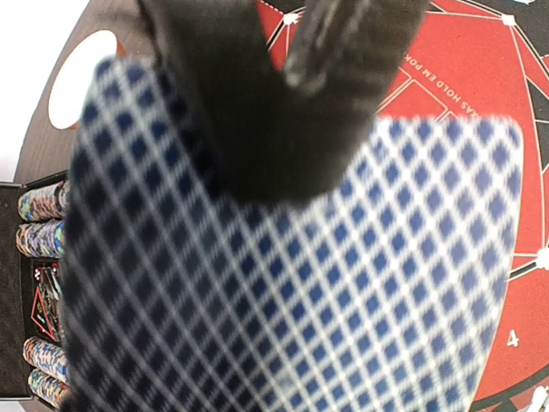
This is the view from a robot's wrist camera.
How far does pixel <296, 162> lie from the point of view of this shot? A rough figure will do. 4 cm
I'd like the distance from the camera to pixel <129, 35>. A rough figure will do. 33 cm
Estimate how far from the lens pixel <510, 333> is. A rough figure will do. 16 cm
Tell me the distance between the camera and pixel <125, 4>. A rough figure will do. 35 cm
